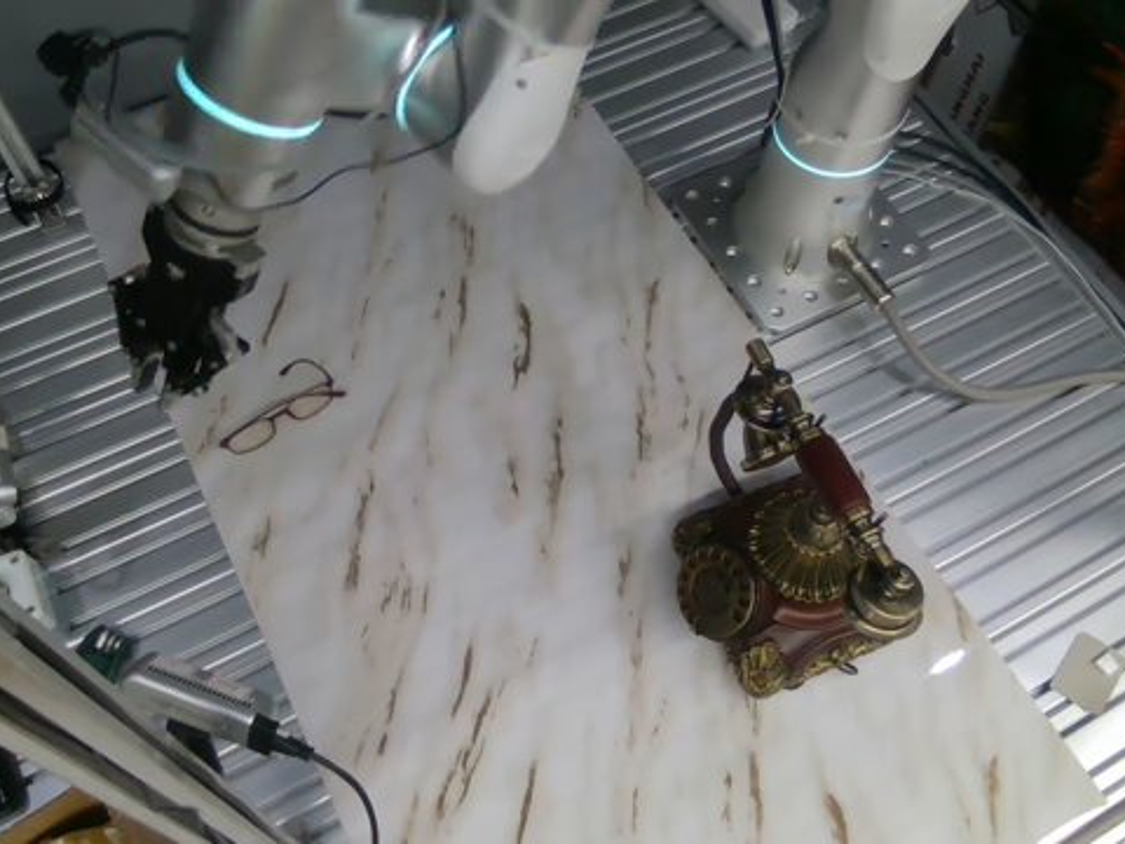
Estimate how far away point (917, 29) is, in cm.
92.0
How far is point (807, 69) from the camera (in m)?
1.009
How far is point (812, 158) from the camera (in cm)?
107.5
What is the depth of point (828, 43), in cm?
97.2
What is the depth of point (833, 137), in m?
1.042
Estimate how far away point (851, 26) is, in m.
0.933
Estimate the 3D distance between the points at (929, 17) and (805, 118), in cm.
15.8
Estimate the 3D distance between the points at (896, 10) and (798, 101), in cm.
16.3
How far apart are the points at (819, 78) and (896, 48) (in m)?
0.085
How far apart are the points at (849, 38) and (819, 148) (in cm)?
13.3
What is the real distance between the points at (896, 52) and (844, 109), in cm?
7.9
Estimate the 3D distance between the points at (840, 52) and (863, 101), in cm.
5.6
